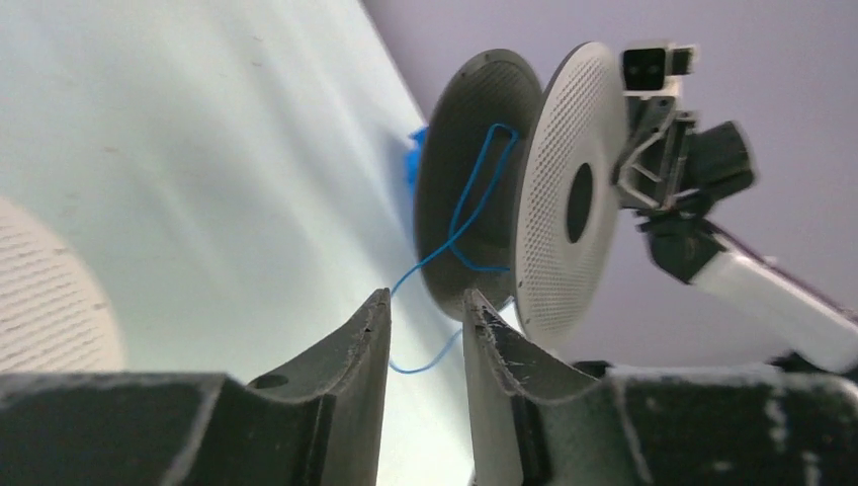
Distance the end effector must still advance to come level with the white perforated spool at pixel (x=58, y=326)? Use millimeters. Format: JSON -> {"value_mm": 12}
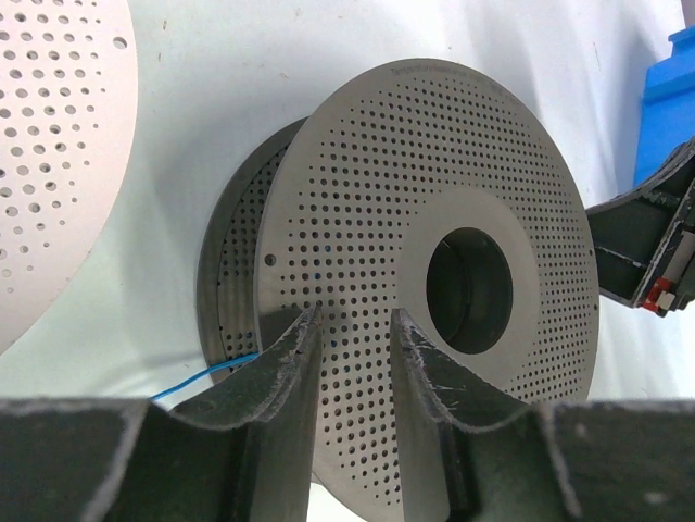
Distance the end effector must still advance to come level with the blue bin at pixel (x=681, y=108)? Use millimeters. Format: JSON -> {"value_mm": 303}
